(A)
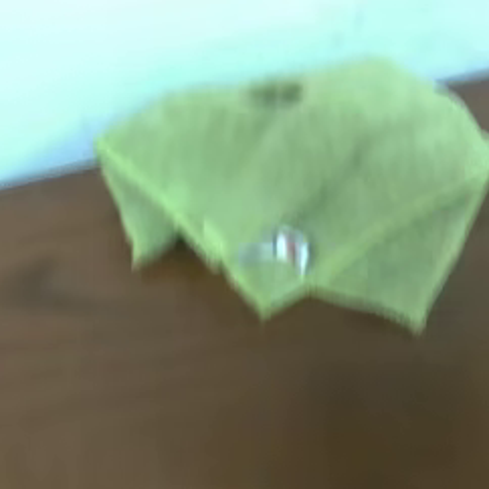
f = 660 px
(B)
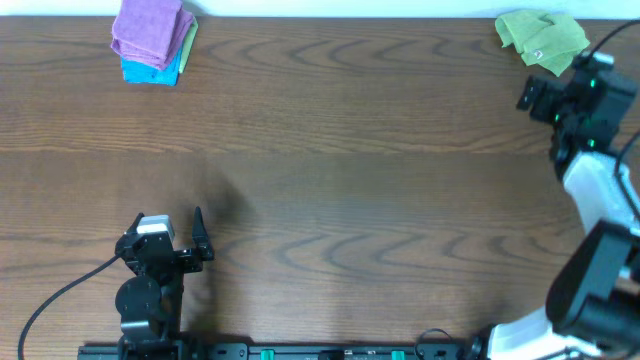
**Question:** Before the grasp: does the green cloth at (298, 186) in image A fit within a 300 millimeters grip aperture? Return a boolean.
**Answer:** True

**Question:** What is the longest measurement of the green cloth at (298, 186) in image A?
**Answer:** 192 millimeters

